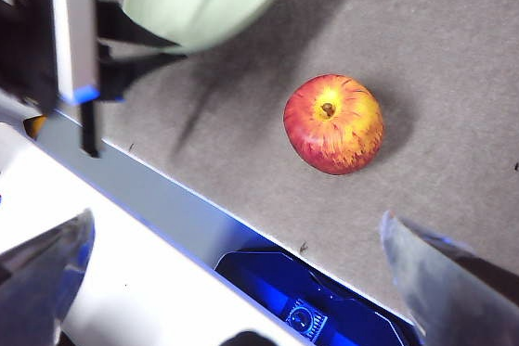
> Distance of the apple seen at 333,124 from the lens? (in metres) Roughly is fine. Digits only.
0.29
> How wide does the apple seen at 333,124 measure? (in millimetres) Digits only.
75
